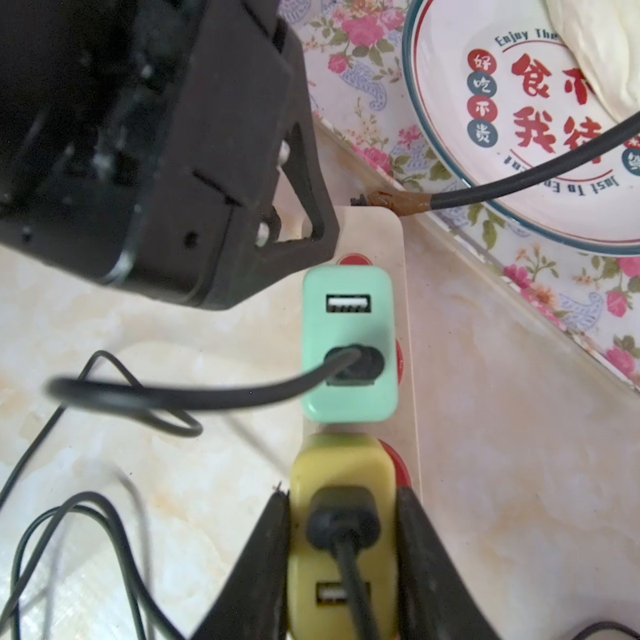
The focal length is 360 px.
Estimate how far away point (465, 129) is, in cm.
20.6
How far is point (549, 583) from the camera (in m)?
0.159
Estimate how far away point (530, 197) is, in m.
0.197
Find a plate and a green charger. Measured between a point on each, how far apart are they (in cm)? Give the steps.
Plate: pixel (508, 108), depth ≈ 21.5 cm
Green charger: pixel (348, 292), depth ≈ 10.0 cm
Offset in the image plane ≈ 14.5 cm
Depth offset = 21.5 - 10.0 = 11.5 cm
Distance = √(offset in the image plane² + depth offset²) = √(14.5² + 11.5²) = 18.5 cm
